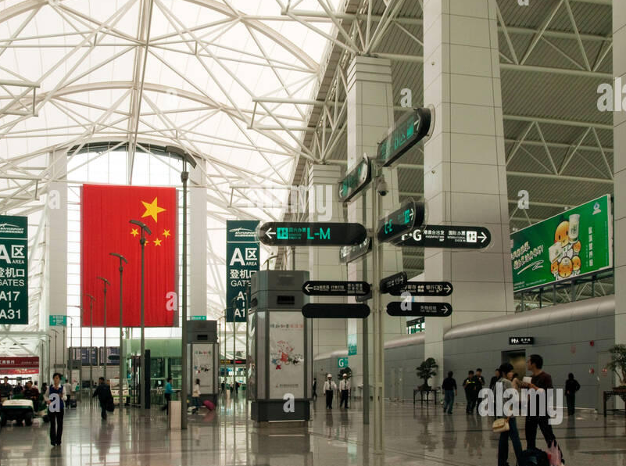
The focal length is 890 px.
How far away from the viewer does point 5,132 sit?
59.8 metres

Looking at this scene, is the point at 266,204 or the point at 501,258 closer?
the point at 501,258

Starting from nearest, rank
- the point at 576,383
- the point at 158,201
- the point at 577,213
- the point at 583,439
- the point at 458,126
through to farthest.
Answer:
1. the point at 583,439
2. the point at 576,383
3. the point at 458,126
4. the point at 577,213
5. the point at 158,201

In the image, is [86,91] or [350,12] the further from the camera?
[86,91]

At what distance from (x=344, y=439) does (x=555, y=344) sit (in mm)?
13343

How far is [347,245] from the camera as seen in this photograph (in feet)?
50.2

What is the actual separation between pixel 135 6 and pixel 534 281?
27.8m

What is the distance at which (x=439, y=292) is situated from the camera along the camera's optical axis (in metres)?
16.4

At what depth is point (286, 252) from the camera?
232 feet

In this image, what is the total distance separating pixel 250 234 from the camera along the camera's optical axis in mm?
43373

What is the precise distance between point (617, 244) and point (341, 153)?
3703 centimetres

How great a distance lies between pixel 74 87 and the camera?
60323mm

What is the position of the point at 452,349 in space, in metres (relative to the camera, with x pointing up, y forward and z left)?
(-4.28, 32.91, -5.13)

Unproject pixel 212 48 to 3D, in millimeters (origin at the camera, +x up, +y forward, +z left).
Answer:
(11196, 53936, 6090)

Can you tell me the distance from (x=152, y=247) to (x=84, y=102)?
1180 centimetres

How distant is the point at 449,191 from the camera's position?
102ft

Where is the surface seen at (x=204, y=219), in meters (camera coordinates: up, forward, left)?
(1.10, 71.43, 8.77)

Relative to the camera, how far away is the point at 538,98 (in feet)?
166

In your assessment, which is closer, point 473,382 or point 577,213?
point 473,382

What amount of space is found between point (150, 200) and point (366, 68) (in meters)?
22.2

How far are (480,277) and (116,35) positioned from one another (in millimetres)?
28476

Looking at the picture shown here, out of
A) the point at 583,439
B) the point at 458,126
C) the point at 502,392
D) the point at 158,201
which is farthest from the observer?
the point at 158,201

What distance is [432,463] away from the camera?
12.5 m
